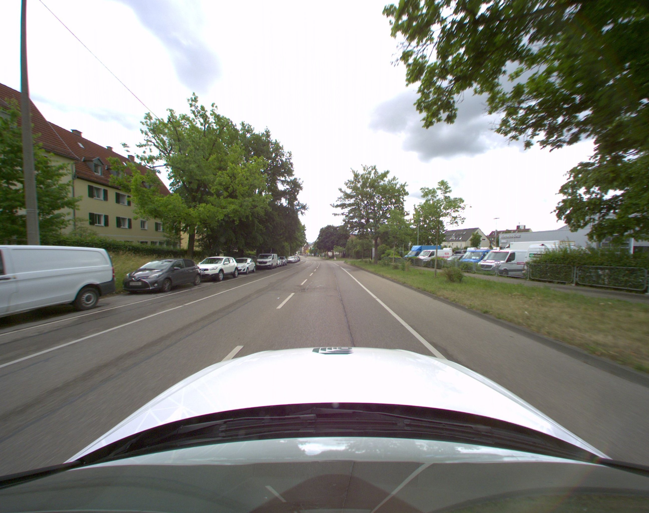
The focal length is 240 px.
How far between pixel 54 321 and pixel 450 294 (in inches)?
442

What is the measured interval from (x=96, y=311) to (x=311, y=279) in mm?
10806

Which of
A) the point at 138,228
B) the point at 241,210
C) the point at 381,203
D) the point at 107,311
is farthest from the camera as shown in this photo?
the point at 138,228

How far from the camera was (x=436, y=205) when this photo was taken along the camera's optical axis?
505 inches

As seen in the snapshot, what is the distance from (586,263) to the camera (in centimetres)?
1045

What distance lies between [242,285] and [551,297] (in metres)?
12.9

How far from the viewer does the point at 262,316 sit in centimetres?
623

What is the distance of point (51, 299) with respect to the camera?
635 cm

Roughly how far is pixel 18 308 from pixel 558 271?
19392mm

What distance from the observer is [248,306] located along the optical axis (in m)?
7.63

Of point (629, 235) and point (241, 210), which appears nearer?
point (629, 235)

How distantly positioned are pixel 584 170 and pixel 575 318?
445cm

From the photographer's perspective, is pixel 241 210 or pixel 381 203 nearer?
pixel 241 210

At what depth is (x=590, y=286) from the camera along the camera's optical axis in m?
10.2

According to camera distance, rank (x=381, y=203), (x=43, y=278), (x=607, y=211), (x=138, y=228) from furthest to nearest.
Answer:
(x=138, y=228), (x=381, y=203), (x=607, y=211), (x=43, y=278)

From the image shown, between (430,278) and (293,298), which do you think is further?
(430,278)

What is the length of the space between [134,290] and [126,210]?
28.1 metres

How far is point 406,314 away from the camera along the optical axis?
6.25 m

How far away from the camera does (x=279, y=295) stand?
9.76 metres

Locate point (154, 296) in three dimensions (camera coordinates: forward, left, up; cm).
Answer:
(981, 705, -166)

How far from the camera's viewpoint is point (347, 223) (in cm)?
3000

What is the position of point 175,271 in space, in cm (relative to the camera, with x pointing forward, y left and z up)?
(1171, 739, -81)

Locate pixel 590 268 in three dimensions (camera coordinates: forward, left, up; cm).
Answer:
(1030, -1107, -57)
